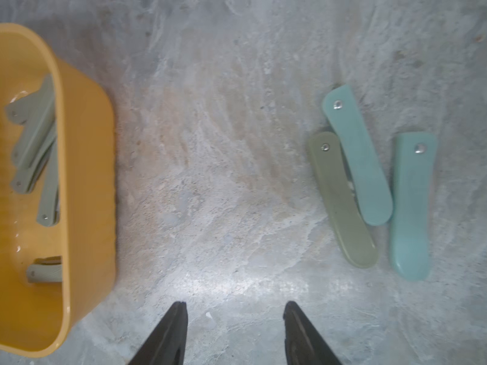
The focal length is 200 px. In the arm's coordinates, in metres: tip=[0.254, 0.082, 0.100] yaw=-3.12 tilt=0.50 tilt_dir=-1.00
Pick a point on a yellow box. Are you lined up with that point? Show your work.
Yellow box: at (89, 190)
Where the gripper would land: (263, 247)
Gap right in the picture ≈ -0.142 m
Gap up in the picture ≈ 0.047 m
Picture right, in the arm's axes = (cos(yaw), sin(yaw)) = (cos(-3.12), sin(-3.12)) = (-1.000, -0.022)
Picture up, in the arm's axes = (-sin(yaw), cos(yaw)) = (0.022, -1.000)
Move = gap right × picture right + gap up × picture up = -0.142 × (-1.000, -0.022) + 0.047 × (0.022, -1.000) = (0.143, -0.044) m
Target = tip + move = (0.254, 0.082) + (0.143, -0.044) = (0.397, 0.038) m
Distance to move = √(0.143² + (-0.044)²) = 0.150 m
Lined up (within 0.02 m)? 0.150 ≥ 0.02, so no
